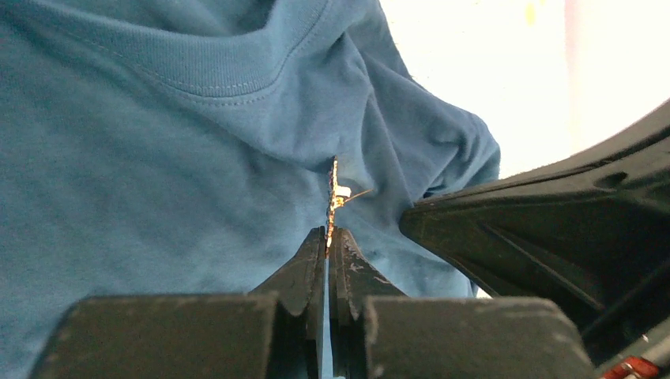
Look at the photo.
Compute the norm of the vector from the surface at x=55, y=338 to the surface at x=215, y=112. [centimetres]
9.4 cm
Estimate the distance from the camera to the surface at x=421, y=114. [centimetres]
17.5 cm
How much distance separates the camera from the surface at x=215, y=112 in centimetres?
11.5 cm
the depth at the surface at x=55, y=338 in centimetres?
3.1 cm
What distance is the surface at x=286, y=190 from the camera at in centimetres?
17.2 cm
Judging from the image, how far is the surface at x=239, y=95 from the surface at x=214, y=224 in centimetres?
6.1 cm
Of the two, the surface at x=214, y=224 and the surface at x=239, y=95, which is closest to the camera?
The surface at x=239, y=95
